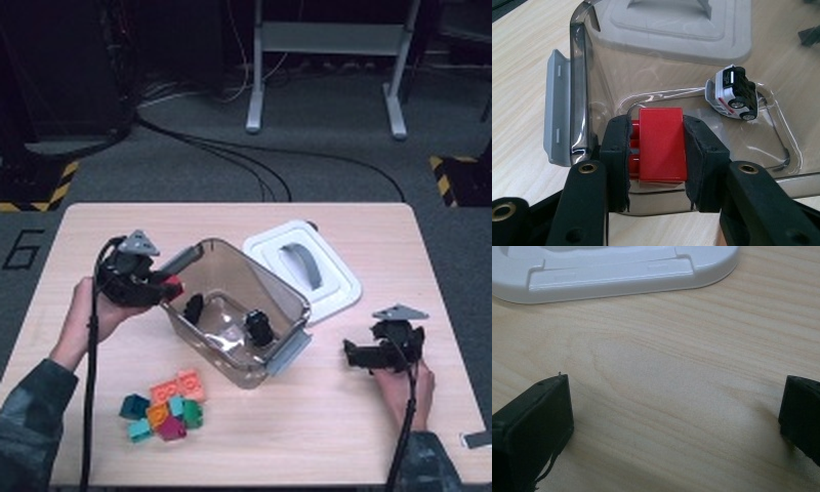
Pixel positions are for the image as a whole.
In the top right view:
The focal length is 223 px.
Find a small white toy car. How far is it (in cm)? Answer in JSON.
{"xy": [733, 92], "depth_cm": 21.5}
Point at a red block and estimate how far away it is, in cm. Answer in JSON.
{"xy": [662, 142], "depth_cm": 10.2}
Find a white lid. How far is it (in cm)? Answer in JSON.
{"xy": [674, 25], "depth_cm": 32.1}
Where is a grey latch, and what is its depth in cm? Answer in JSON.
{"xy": [557, 105], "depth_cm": 15.3}
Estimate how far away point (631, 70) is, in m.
0.299
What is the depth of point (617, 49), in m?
0.314
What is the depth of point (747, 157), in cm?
24.4
